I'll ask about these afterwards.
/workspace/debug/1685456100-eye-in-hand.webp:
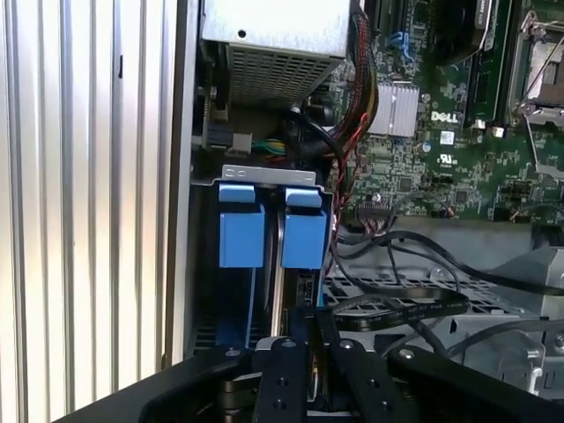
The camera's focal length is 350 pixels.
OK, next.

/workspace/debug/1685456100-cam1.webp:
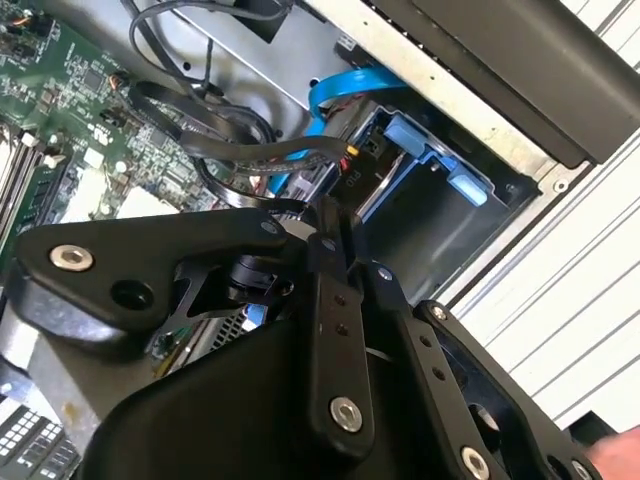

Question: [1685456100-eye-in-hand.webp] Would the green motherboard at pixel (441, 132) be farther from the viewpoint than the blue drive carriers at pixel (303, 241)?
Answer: Yep

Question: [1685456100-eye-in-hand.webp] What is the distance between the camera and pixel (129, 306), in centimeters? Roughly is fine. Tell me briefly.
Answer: Measured from the camera, pixel (129, 306) is 32 cm away.

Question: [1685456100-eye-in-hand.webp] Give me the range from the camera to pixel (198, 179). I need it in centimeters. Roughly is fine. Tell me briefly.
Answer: In camera coordinates, pixel (198, 179) has a depth of 16 cm.

